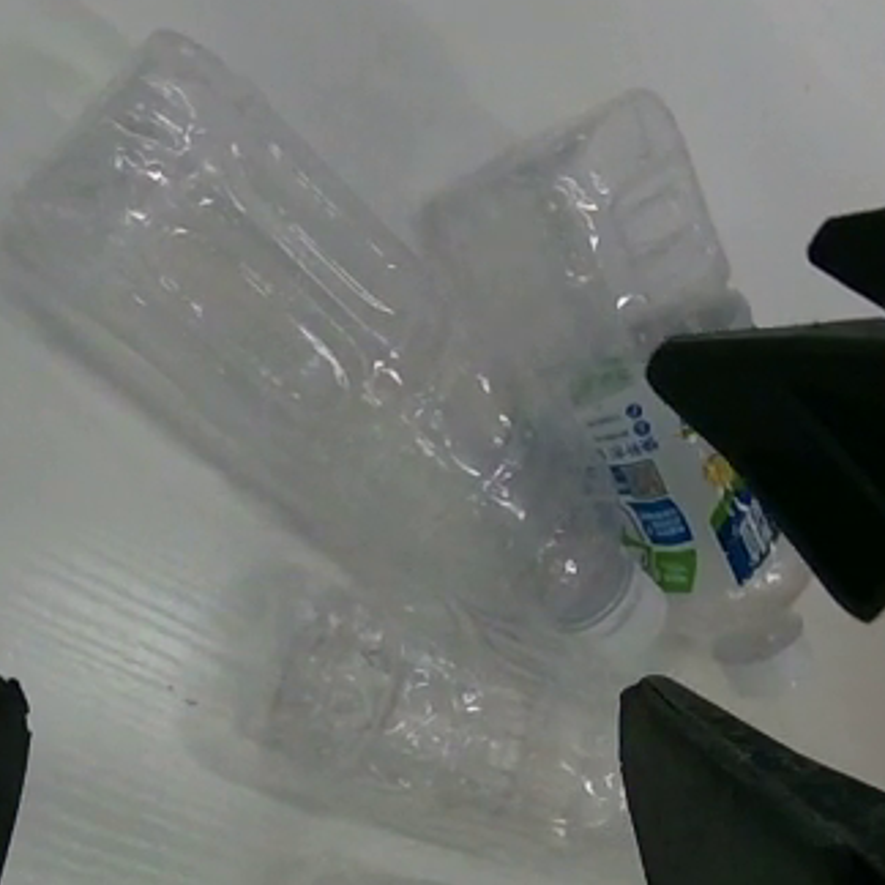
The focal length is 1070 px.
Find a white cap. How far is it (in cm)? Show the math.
Pixel: (760, 662)
Edge pixels: (725, 676), (809, 644)
Size in the image = √((809 − 725)² + (676 − 644)²) = 90 px
Physical size ≈ 3.0 cm
Distance = focal length × physical size / size in the image = 1070 × 3.0 / 90 = 35.7 cm
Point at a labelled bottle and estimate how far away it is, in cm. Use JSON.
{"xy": [580, 247], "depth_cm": 28.8}
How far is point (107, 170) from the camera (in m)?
0.270
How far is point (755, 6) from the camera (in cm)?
41.5
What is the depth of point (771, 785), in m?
0.101
